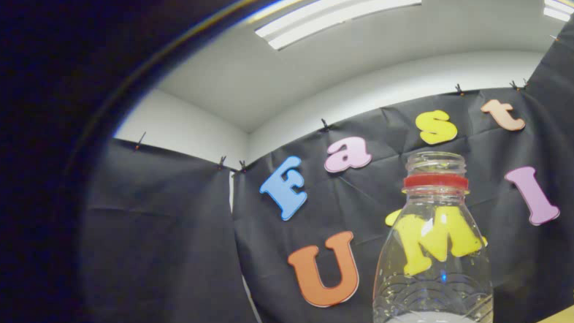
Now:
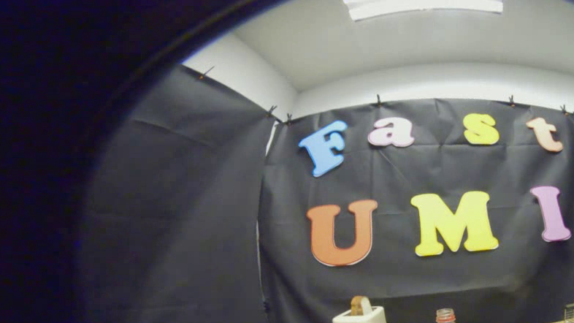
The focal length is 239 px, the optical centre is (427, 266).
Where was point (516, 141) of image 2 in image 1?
[476, 129]
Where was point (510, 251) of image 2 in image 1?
[501, 246]
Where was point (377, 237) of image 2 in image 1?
[362, 267]
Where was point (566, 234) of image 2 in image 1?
[554, 212]
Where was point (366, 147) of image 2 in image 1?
[325, 177]
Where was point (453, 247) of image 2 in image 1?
[441, 257]
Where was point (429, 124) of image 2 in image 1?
[382, 136]
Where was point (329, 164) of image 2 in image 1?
[295, 203]
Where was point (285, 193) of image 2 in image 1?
[260, 244]
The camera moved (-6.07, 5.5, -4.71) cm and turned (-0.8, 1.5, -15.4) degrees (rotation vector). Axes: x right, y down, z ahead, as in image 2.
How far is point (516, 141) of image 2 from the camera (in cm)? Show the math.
Match in image 1: (476, 129)
Lens distortion: too large to triangulate
Estimated depth ~ 104.6 cm
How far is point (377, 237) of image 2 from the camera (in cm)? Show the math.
Match in image 1: (362, 267)
Lens distortion: small
With the camera's turn undone = (362, 267) rotated by (0.8, -1.5, 15.4) degrees = (358, 245)
Shift in x = 358 - 377 = -19 px
Pixels from centre = 358 - 427 = -69 px
Depth = (focal length * move right - pixels from centre * move ahead) / shift = (239 * (-6.07) - (-69) * (-4.71)) / (-19) = (-1450.73 - 324.99) / (-19) = -1775.72 / (-19) = 93.5 cm
